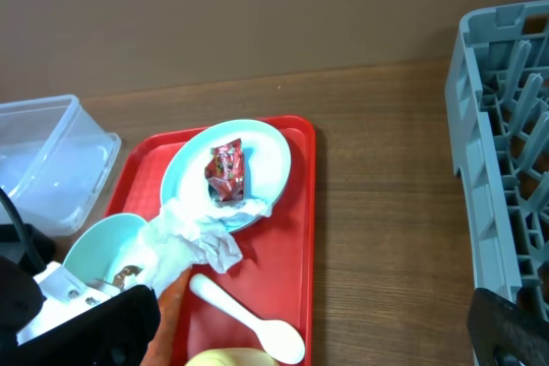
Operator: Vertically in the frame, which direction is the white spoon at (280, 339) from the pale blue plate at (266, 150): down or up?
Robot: down
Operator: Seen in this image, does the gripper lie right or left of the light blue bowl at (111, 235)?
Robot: right
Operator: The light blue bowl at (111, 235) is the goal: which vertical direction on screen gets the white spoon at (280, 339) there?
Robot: up
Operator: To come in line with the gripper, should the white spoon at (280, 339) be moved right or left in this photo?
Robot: right
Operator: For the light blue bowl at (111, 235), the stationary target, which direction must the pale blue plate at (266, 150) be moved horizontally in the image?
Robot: left
